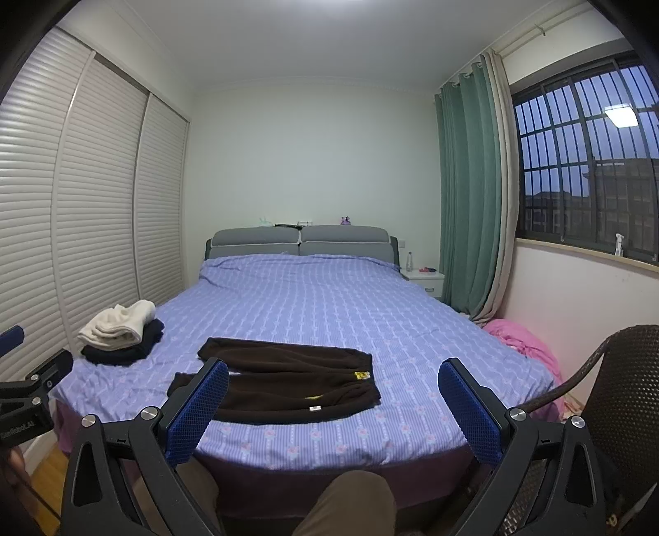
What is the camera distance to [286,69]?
2.023 metres

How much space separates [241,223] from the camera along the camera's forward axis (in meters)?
2.435

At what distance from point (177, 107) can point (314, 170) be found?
1685mm

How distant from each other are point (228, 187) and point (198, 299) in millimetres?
1562

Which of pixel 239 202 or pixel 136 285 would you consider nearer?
pixel 136 285

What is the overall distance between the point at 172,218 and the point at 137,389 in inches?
85.57

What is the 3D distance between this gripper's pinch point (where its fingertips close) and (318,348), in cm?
65.1

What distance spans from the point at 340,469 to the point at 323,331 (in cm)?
57.0

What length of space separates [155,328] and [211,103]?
2708 mm

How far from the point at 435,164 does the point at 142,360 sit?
2.960 m

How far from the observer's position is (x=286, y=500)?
42.4 cm

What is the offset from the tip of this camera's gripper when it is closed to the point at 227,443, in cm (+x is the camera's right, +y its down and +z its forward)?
(-21.0, 29.1, 29.4)

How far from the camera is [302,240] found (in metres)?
2.303

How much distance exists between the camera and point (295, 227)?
7.760ft

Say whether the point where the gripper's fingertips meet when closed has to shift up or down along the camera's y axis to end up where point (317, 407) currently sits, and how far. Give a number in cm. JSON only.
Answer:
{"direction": "down", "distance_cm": 23.6}

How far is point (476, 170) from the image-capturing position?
1717 millimetres

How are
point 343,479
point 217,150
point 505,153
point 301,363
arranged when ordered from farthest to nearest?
1. point 217,150
2. point 505,153
3. point 301,363
4. point 343,479

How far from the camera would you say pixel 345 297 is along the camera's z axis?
136.9 cm

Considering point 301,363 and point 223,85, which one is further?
point 223,85

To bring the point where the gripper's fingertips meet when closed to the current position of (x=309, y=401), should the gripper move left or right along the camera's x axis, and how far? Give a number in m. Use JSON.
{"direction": "left", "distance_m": 0.044}

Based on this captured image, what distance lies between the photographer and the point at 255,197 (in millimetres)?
2402

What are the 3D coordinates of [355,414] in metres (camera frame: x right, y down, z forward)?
(0.060, 0.295, 0.524)

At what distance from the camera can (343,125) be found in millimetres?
2311

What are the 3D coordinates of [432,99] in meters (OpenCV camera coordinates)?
(1.224, -2.190, 2.255)

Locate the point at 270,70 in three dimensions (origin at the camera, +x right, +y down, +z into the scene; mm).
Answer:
(-642, -2341, 2018)

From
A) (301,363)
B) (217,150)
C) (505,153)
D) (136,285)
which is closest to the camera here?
(301,363)

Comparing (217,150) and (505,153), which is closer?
(505,153)
